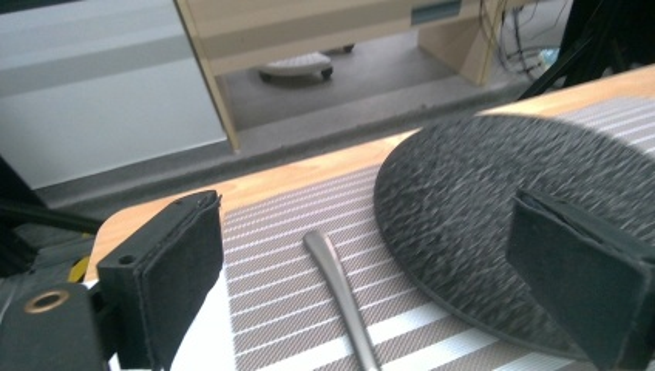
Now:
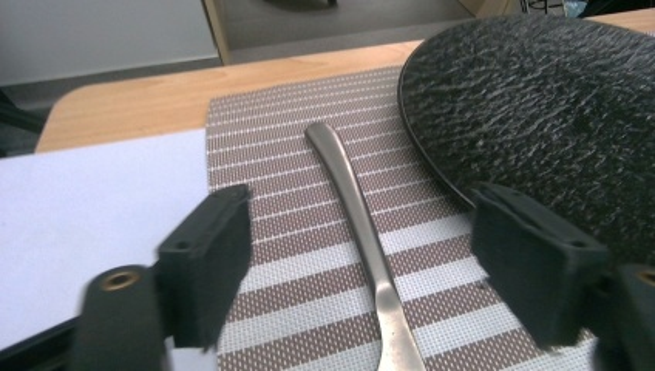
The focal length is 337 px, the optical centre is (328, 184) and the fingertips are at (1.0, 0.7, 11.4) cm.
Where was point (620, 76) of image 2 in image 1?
[558, 160]
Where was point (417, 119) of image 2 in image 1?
[391, 224]
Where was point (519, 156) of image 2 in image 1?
[479, 244]
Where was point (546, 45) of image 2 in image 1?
[495, 138]
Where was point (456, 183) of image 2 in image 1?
[422, 279]
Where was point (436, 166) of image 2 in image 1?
[406, 265]
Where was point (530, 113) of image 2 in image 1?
[486, 202]
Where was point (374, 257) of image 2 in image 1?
[364, 348]
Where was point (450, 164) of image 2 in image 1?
[418, 262]
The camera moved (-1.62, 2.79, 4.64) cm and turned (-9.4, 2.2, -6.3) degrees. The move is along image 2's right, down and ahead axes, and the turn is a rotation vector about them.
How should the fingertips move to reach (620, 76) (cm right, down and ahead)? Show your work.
Same point in image 1: (558, 160)
Lens distortion: small
With the camera's turn undone = (558, 160) rotated by (9.4, -2.2, 6.3) degrees = (548, 130)
Disparity in x = 548 - 620 = -72 px
Pixels from centre = 548 - 328 = 220 px
Depth = (focal length * move right - pixels from centre * move ahead) / disparity = (337 * (-1.62) - 220 * 4.64) / (-72) = (-545.94 - 1020.8) / (-72) = -1566.74 / (-72) = 21.8 cm
Right of the camera ~ 19.1 cm
Down from the camera ~ -7.1 cm
From the fingertips = (right, down, depth) - fingertips = (19.1, -7.1, 21.8) - (1.0, 0.7, 11.4) = (18.1, -7.8, 10.4) cm
Would closing now pinch that exact spot? no
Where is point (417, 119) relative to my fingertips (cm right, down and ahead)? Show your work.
Same point in image 1: (391, 224)
Lens distortion: small
With the camera's turn undone = (391, 224) rotated by (9.4, -2.2, 6.3) degrees = (376, 174)
Disparity in y = 174 - 119 = 55 px
Pixels from centre = 174 - 184 = -10 px
Depth = (focal length * move down - pixels from centre * move ahead) / disparity = (337 * 2.79 - (-10) * 4.64) / 55 = (940.23 - (-46.4)) / 55 = 986.63 / 55 = 17.9 cm
Right of the camera = (x - centre x) * depth / focal length = (417 - 328) * 17.9 / 337 = 4.7 cm
Down from the camera = (y - centre y) * depth / focal length = (119 - 184) * 17.9 / 337 = -3.5 cm
From the fingertips = (right, down, depth) - fingertips = (4.7, -3.5, 17.9) - (1.0, 0.7, 11.4) = (3.7, -4.2, 6.5) cm
Would closing now pinch that exact spot? no
